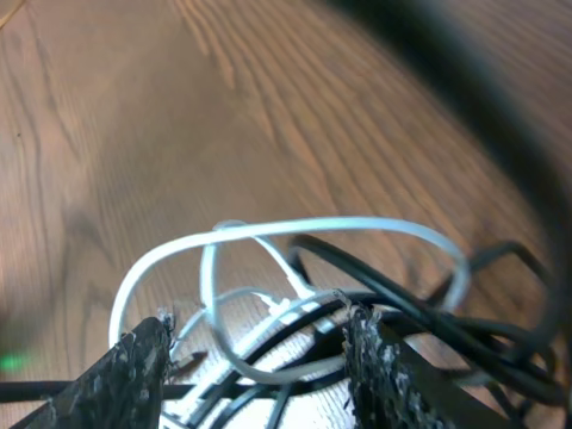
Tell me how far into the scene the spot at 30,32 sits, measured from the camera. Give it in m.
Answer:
0.573 m
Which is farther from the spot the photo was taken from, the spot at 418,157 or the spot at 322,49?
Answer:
the spot at 322,49
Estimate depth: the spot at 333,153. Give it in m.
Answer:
0.287 m
